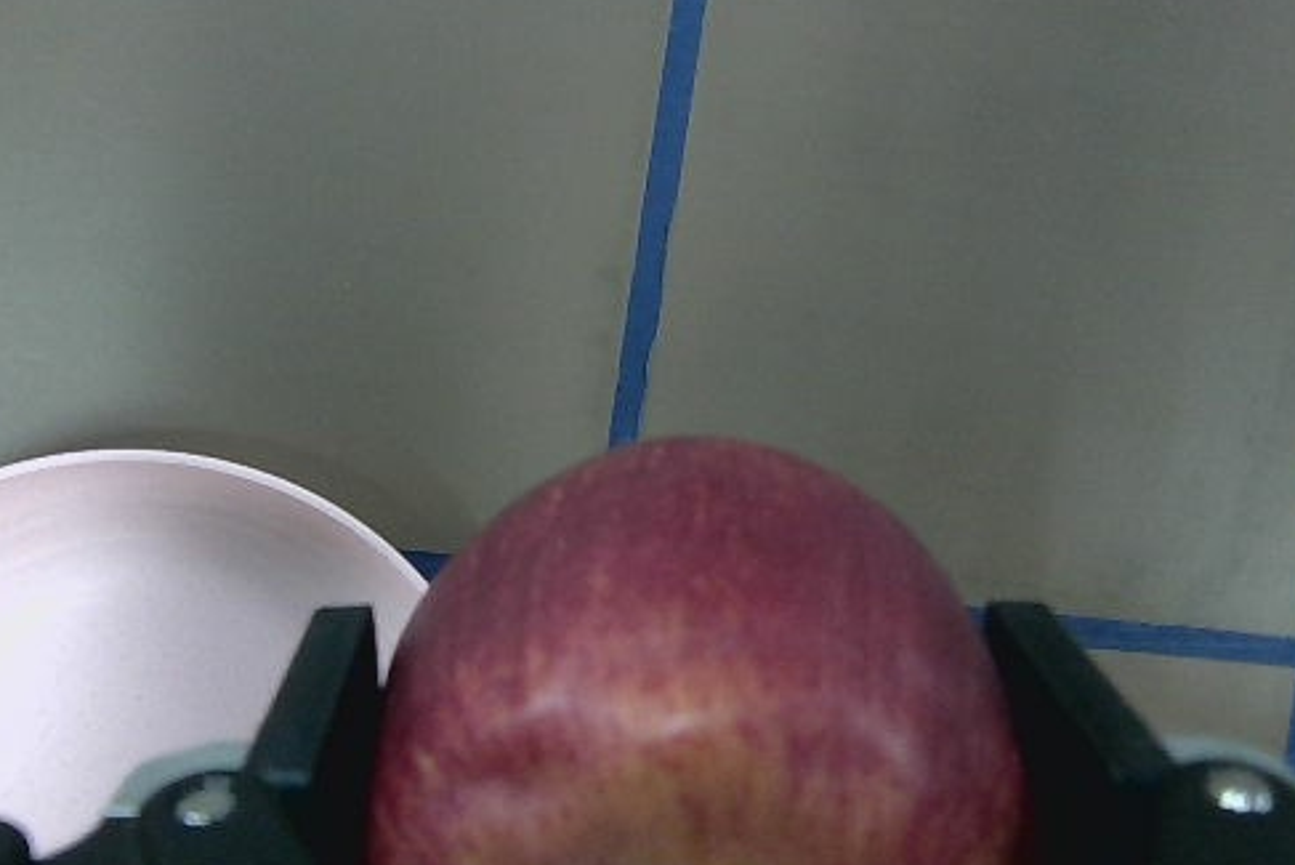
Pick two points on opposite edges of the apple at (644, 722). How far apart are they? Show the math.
True size ≈ 6.5 cm
Edges: (384, 722), (1006, 722)
Apparent size = 1006 - 384 = 622 px
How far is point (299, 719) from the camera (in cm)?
12.2
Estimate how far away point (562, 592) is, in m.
0.13
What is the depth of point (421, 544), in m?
0.36
